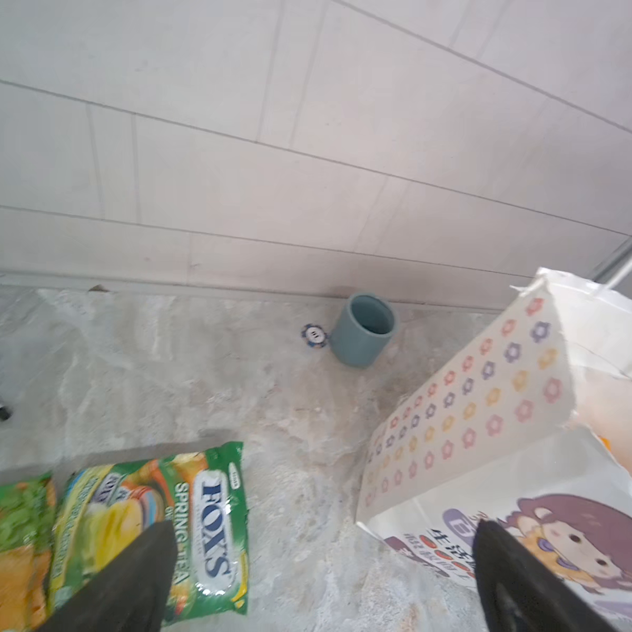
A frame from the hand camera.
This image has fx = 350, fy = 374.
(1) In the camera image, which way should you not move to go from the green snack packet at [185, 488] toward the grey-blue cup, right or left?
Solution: left
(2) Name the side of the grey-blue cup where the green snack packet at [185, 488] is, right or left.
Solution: left
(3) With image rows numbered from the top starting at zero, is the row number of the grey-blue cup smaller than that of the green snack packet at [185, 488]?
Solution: yes
